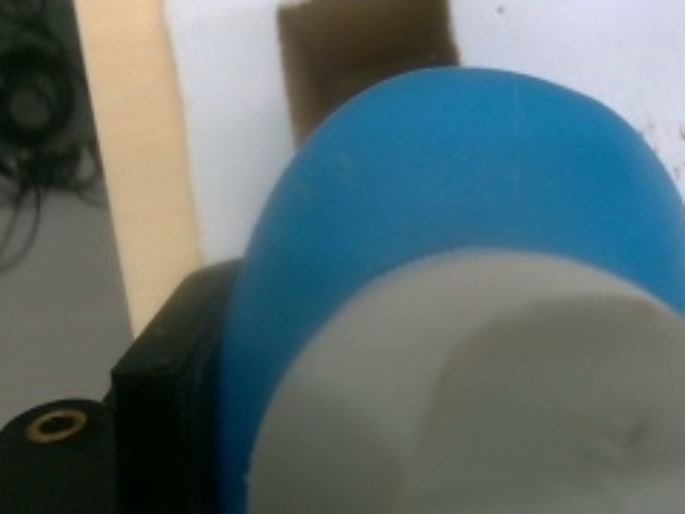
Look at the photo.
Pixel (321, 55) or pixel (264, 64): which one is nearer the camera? pixel (321, 55)
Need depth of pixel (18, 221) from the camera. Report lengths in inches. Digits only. 51.3
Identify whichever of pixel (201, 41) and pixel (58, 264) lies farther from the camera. pixel (58, 264)
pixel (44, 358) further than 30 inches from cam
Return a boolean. True
